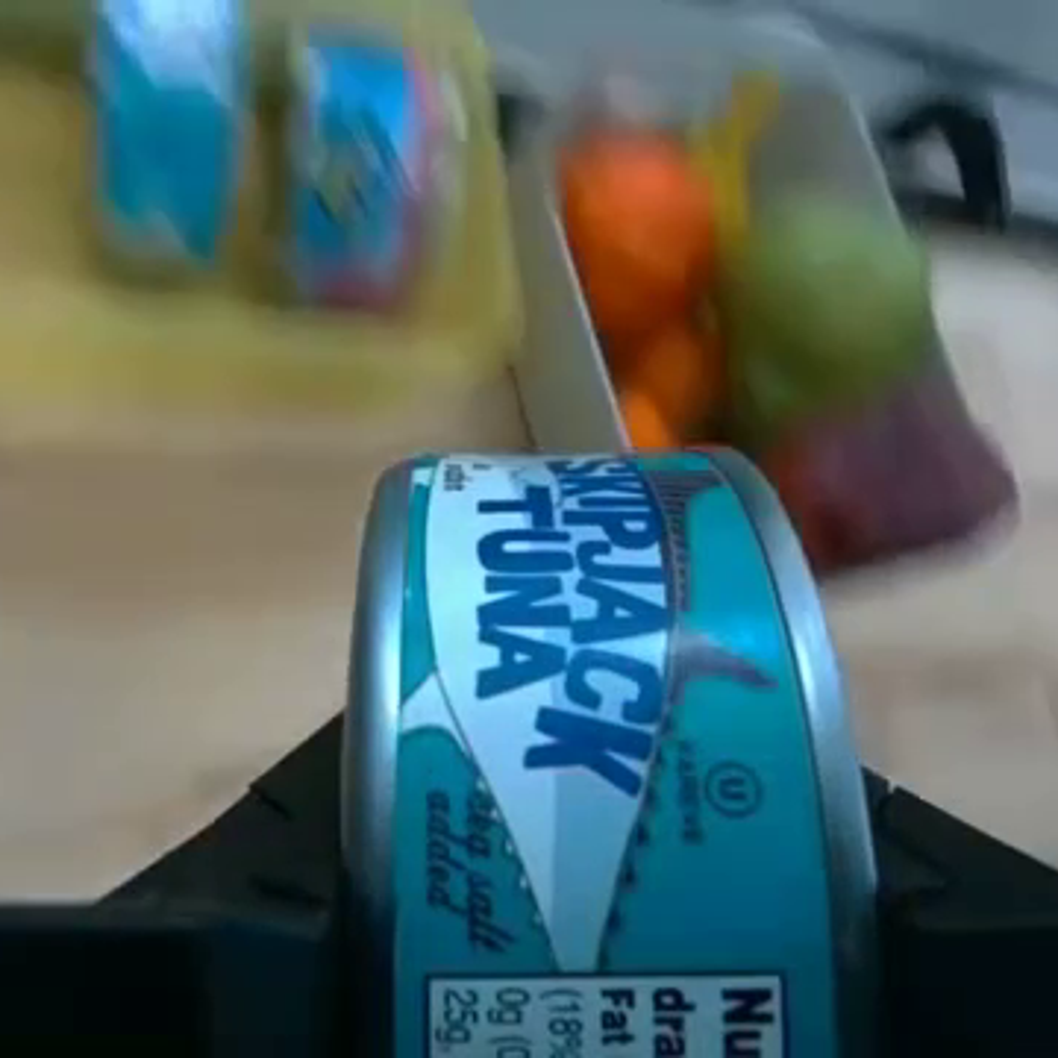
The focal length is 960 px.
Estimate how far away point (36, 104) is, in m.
0.301
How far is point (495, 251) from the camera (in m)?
0.283
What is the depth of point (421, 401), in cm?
33.6
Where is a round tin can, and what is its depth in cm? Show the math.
Pixel: (609, 850)
Edges: (345, 755), (853, 755)
Apparent size = 853 - 345 = 508 px
Real size ≈ 3.2 cm
Distance from the camera = focal length × real size / apparent size = 960 × 3.2 / 508 = 6.0 cm
